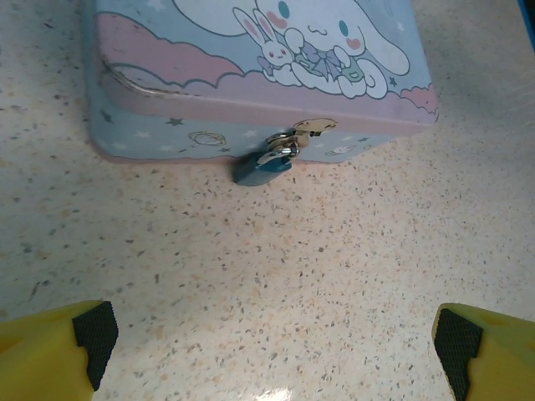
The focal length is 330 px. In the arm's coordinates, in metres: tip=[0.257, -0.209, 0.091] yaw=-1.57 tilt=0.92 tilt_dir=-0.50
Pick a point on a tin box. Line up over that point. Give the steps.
Tin box: at (251, 83)
Going straight down, the gripper lands at: (183, 310)
Error right in the image ~ -0.007 m, after correcting for the viewing angle (in raw pixels, the point is right of the landing spot)
Error up in the image ~ 0.080 m
Image right, in the arm's axes = (cos(yaw), sin(yaw)) = (cos(-1.57), sin(-1.57)) = (0.001, -1.000)
Image up, in the arm's axes = (-sin(yaw), cos(yaw)) = (1.000, 0.001)
Move = error right * image right + error up * image up = -0.007 * (0.001, -1.000) + 0.080 * (1.000, 0.001) = (0.080, 0.007) m
Goal = tip + move = (0.257, -0.209) + (0.080, 0.007) = (0.337, -0.202) m
Distance to move = sqrt(0.080**2 + 0.007**2) = 0.080 m
Already lined up (within 0.02 m)? 0.080 >= 0.02, so no
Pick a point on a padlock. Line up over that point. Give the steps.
Padlock: at (263, 165)
Going straight down, the gripper lands at: (183, 310)
Error right in the image ~ 0.028 m
Error up in the image ~ 0.073 m
Image right, in the arm's axes = (cos(yaw), sin(yaw)) = (cos(-1.57), sin(-1.57)) = (0.001, -1.000)
Image up, in the arm's axes = (-sin(yaw), cos(yaw)) = (1.000, 0.001)
Move = error right * image right + error up * image up = 0.028 * (0.001, -1.000) + 0.073 * (1.000, 0.001) = (0.073, -0.028) m
Goal = tip + move = (0.257, -0.209) + (0.073, -0.028) = (0.330, -0.237) m
Distance to move = sqrt(0.073**2 + (-0.028)**2) = 0.078 m
Already lined up (within 0.02 m)? 0.078 >= 0.02, so no
